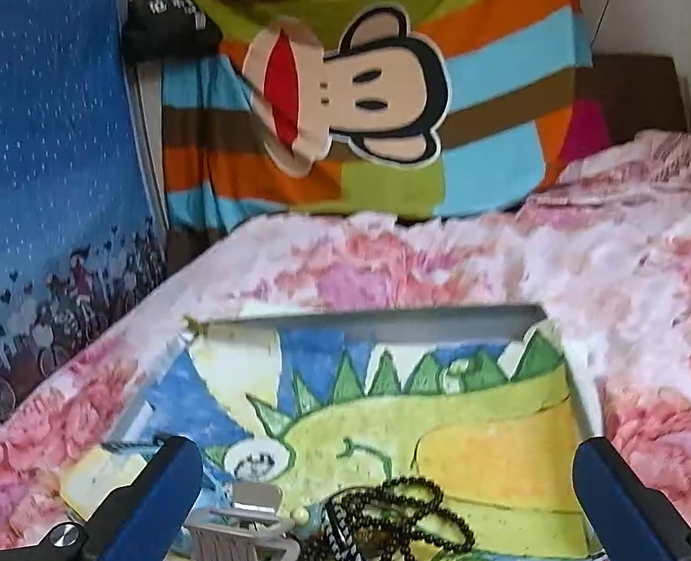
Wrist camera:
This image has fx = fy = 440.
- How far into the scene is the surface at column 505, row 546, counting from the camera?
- 8.0 inches.
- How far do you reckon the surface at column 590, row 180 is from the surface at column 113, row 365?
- 47.7 inches.
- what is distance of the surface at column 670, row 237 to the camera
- 24.2 inches.
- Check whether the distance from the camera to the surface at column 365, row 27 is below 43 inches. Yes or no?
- No.
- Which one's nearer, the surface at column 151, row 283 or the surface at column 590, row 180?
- The surface at column 590, row 180.
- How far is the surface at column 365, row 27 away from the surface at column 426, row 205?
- 30.3 inches.
